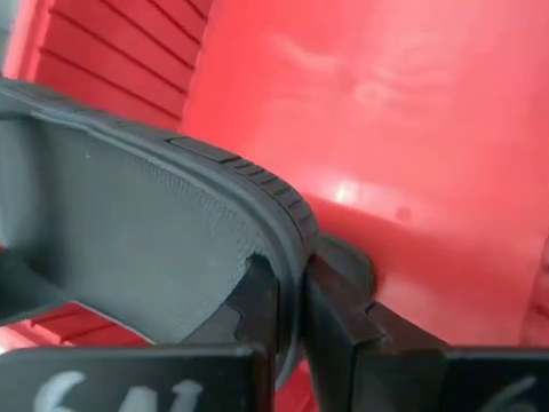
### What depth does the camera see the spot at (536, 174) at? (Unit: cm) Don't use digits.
Thirty-two centimetres

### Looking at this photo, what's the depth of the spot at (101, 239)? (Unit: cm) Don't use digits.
Fifteen centimetres

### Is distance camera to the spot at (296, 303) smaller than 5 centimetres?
No

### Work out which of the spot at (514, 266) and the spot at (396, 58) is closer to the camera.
The spot at (514, 266)

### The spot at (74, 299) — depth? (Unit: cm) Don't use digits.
Seventeen centimetres

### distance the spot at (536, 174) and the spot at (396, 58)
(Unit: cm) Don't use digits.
Seventeen centimetres

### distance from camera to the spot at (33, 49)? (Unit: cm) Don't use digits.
Twenty-eight centimetres

